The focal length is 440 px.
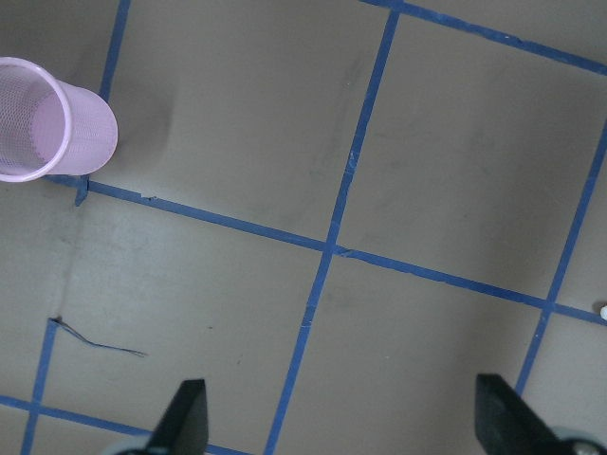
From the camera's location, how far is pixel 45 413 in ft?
1.486

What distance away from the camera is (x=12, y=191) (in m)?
0.424

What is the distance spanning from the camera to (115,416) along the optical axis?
0.457m

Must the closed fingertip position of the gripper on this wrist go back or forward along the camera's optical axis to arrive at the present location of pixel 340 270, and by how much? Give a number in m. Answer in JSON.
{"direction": "forward", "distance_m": 0.285}

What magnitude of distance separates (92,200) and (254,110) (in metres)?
0.180

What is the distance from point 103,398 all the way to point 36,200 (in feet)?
0.694

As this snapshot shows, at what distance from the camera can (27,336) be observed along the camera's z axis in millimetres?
442

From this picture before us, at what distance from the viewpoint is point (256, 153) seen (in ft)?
1.402

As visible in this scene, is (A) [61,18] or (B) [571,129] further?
(B) [571,129]

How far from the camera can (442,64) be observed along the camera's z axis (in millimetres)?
421

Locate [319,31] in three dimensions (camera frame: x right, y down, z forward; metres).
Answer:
(0.014, -0.186, 0.414)

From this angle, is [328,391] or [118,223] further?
[328,391]

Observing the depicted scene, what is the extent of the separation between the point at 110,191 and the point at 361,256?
25.5 centimetres

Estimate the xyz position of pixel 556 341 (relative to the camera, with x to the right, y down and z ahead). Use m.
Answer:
(0.265, 0.119, 0.463)

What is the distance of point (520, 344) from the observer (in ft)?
1.518

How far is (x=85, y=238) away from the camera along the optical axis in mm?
432

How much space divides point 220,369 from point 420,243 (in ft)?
0.795

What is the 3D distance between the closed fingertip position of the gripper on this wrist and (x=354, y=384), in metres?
0.322

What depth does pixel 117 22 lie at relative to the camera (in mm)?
407

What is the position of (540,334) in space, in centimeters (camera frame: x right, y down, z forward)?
(24.7, 11.0, 46.1)

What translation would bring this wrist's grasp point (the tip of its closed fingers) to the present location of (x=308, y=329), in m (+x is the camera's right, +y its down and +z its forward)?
(-0.008, 0.045, 0.292)

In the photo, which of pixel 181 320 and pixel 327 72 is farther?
pixel 181 320

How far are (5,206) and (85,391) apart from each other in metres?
0.203

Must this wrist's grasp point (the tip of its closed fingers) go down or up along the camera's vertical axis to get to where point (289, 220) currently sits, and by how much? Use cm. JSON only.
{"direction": "up", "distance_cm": 6.6}

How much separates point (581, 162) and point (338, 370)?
1.062ft
